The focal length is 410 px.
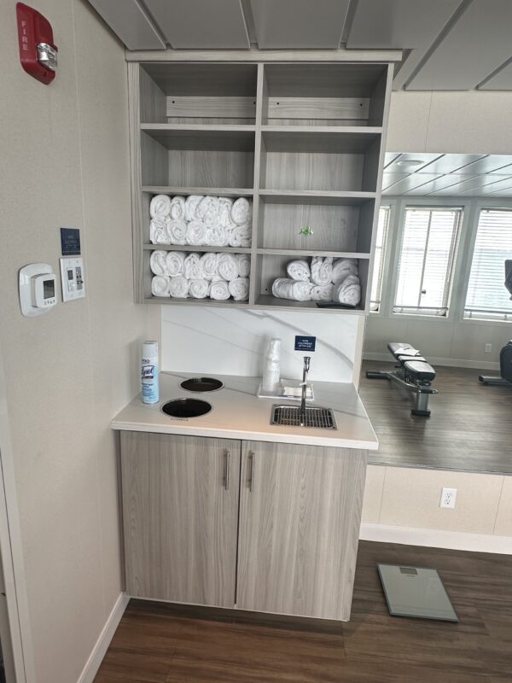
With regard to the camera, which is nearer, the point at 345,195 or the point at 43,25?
the point at 43,25

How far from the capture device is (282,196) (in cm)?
176

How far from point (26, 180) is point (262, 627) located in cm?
193

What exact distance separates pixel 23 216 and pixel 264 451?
44.2 inches

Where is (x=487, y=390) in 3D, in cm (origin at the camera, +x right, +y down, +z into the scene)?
(260, 55, 456)

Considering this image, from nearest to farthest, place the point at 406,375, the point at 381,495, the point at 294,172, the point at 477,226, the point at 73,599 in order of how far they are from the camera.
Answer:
the point at 73,599, the point at 294,172, the point at 381,495, the point at 406,375, the point at 477,226

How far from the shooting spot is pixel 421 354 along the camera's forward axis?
568 cm

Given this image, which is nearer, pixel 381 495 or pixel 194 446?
pixel 194 446

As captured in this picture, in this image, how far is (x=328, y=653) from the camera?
5.52 feet

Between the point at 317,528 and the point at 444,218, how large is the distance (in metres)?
4.97

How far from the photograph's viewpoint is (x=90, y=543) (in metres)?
1.47

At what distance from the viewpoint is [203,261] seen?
1.83 metres

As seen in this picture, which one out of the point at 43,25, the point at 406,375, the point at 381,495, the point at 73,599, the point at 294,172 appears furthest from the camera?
the point at 406,375

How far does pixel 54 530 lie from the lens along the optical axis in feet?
4.00

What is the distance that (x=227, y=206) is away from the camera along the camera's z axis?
5.80ft

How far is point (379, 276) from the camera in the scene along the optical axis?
5602 mm

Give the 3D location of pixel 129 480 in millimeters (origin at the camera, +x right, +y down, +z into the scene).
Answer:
(-521, 570, 1672)

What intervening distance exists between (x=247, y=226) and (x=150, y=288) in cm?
53

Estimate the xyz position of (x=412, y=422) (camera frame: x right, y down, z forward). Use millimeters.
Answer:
(1294, 667, 3363)

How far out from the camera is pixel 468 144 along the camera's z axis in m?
2.01

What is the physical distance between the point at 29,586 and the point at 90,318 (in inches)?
31.6

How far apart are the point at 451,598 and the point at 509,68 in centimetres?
237
